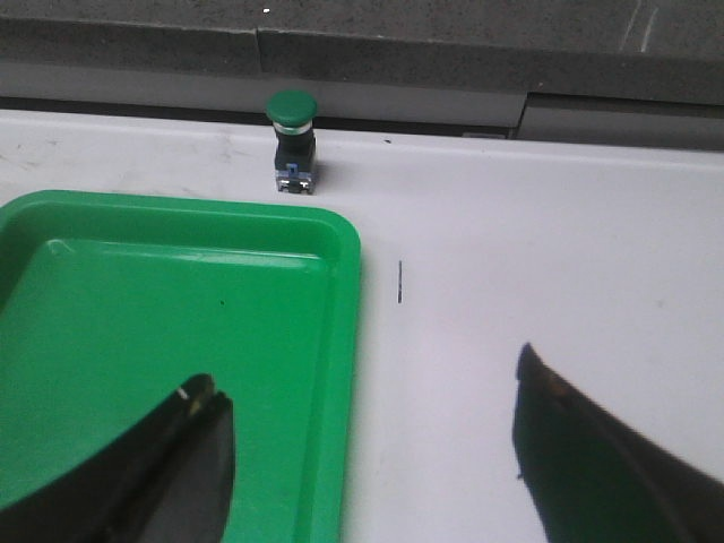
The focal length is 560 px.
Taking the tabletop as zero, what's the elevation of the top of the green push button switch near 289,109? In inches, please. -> around 3.0 inches
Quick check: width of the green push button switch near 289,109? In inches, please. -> around 1.4 inches
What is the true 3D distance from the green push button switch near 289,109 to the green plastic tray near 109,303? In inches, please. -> around 7.3 inches
